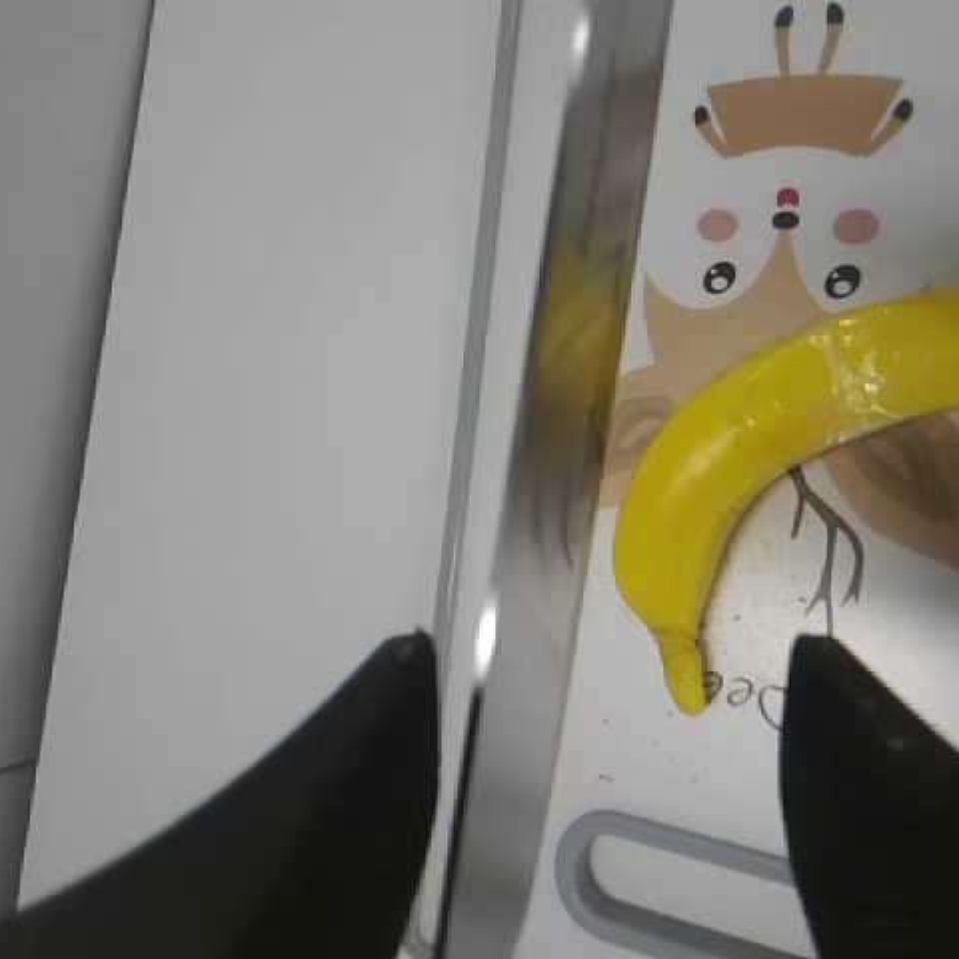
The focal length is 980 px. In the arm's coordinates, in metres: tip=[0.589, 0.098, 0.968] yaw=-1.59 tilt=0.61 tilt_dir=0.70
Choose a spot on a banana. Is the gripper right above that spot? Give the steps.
Banana: at (884, 398)
Spot straight below the gripper: (865, 615)
Error right in the picture ~ 0.010 m
Error up in the picture ~ 0.060 m
Picture right, in the arm's axes = (cos(yaw), sin(yaw)) = (cos(-1.59), sin(-1.59)) = (-0.019, -1.000)
Picture up, in the arm's axes = (-sin(yaw), cos(yaw)) = (1.000, -0.019)
Move = error right * picture right + error up * picture up = 0.010 * (-0.019, -1.000) + 0.060 * (1.000, -0.019) = (0.060, -0.011) m
Goal = tip + move = (0.589, 0.098) + (0.060, -0.011) = (0.649, 0.087) m
Distance to move = sqrt(0.060**2 + (-0.011)**2) = 0.061 m
Lined up (within 0.02 m)? 0.061 >= 0.02, so no
